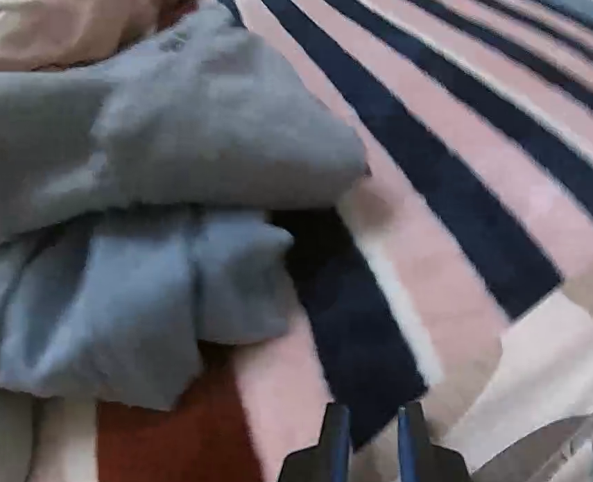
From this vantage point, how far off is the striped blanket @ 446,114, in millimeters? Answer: 251
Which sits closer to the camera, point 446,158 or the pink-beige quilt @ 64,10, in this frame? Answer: point 446,158
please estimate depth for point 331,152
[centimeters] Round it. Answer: 17
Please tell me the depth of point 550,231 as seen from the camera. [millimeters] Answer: 167
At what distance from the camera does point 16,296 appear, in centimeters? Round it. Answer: 13
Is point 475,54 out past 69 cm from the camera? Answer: no
